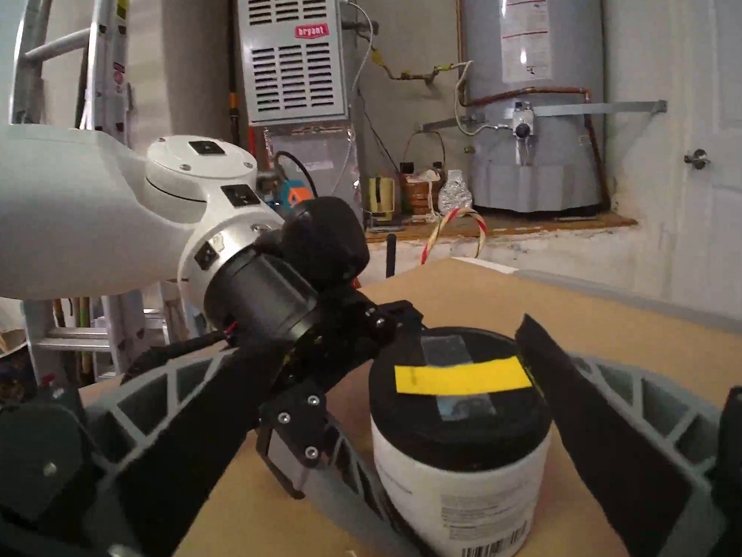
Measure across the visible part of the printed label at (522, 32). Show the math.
Real span ≈ 18.8 cm
Endpoints: (500, 33), (549, 31)
Span in the image = √((549 − 500)² + (33 − 31)²) = 49 px
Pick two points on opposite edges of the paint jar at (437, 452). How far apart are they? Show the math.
Real span ≈ 6.1 cm
Endpoints: (374, 458), (549, 443)
Span in the image = √((549 − 374)² + (458 − 443)²) = 176 px
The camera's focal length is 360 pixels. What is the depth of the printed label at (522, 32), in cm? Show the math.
Distance = focal length × real span ÷ span in the image = 360 × 18.8 ÷ 49 = 138.1 cm
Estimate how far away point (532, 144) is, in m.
1.400
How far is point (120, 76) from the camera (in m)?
0.950
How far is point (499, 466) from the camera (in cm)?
10.5
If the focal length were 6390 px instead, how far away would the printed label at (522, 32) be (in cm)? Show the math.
Distance = focal length × real span ÷ span in the image = 6390 × 18.8 ÷ 49 = 2451.7 cm
